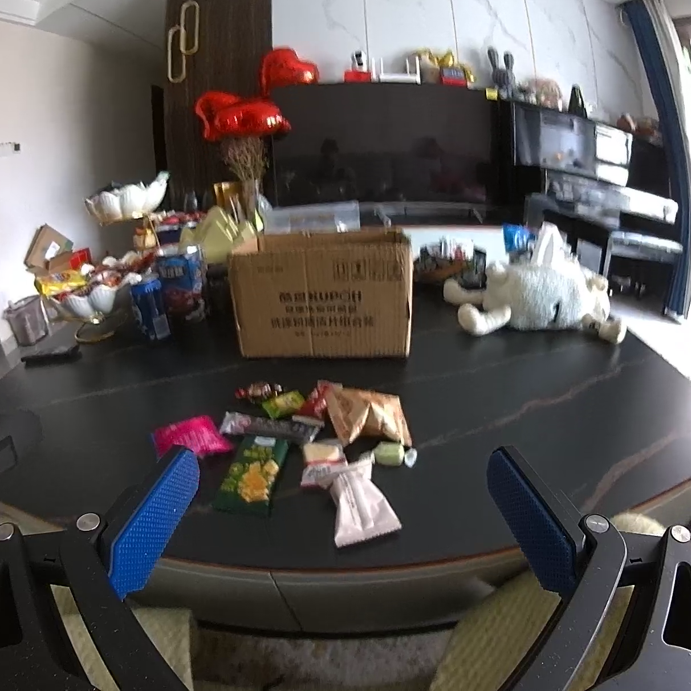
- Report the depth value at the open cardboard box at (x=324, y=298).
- approx. 0.441 metres
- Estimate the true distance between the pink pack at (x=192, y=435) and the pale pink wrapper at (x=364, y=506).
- approx. 0.181 metres
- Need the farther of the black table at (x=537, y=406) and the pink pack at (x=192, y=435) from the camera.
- the black table
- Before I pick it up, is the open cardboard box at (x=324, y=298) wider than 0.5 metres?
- no
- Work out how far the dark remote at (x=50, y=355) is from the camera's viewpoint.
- approx. 0.512 metres
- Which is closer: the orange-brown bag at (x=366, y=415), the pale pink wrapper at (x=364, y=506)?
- the pale pink wrapper
